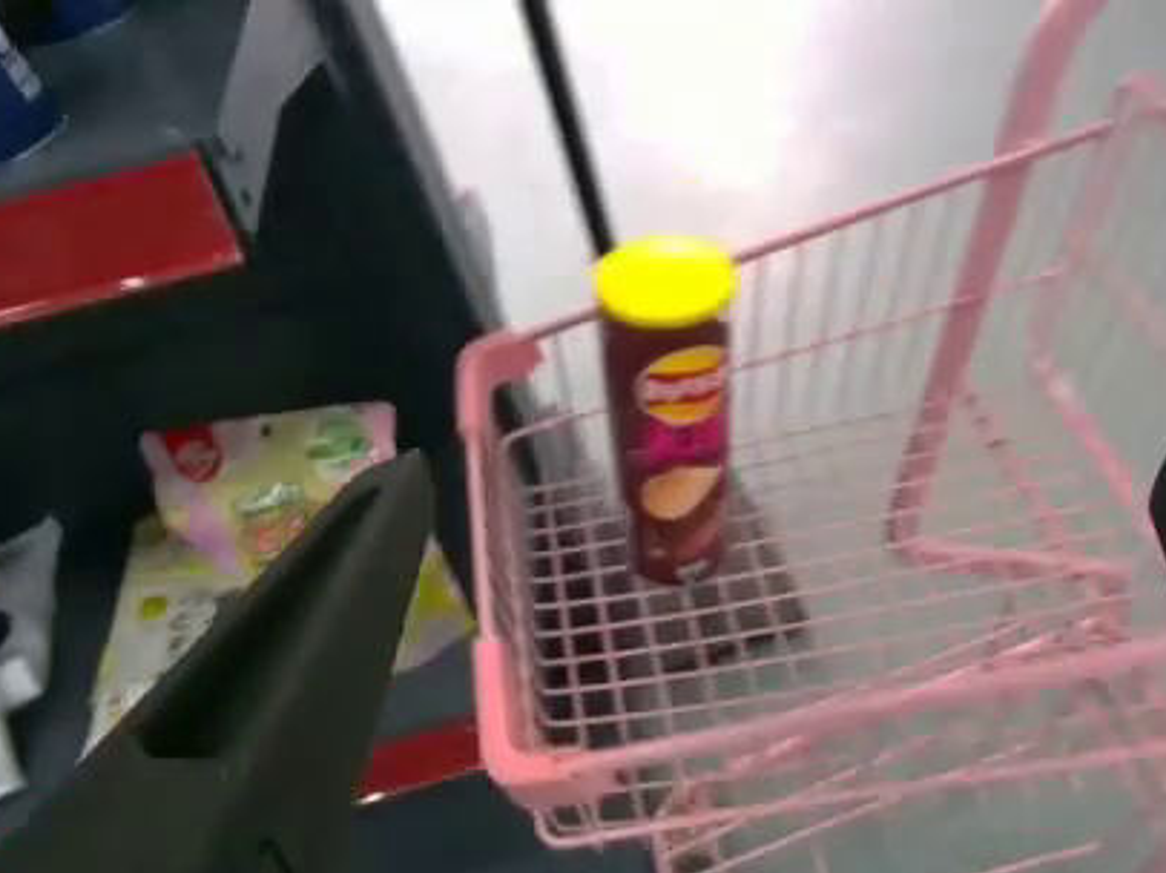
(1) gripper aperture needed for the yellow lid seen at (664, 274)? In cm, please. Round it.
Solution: About 7 cm.
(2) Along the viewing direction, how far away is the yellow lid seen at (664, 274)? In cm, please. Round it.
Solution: Looks like 45 cm.
